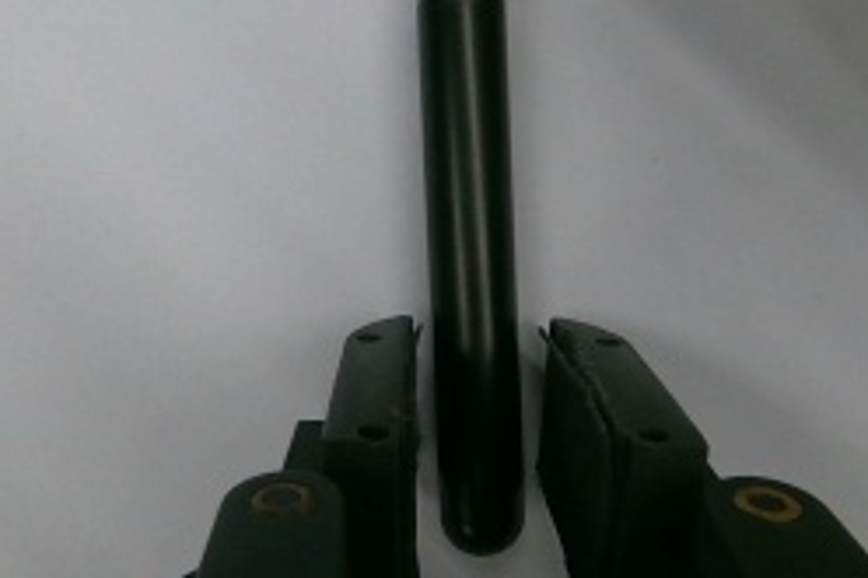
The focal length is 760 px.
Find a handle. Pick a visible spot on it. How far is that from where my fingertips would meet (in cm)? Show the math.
Where the fingertips would meet: pixel (474, 411), depth: about 11.2 cm
Handle: pixel (470, 285), depth: about 9.0 cm
Forward = object depth - fingertip depth = 9.0 - 11.2 = -2.2 cm
Right of the fingertips: about -0.2 cm
Down from the fingertips: about -1.6 cm
Total distance = sqrt(forward^2 + right^2 + down^2) = sqrt((-2.2)^2 + (-0.2)^2 + (-1.6)^2) = 2.7 cm
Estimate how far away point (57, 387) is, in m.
0.118
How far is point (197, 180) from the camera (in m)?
0.113
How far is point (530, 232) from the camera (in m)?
0.111
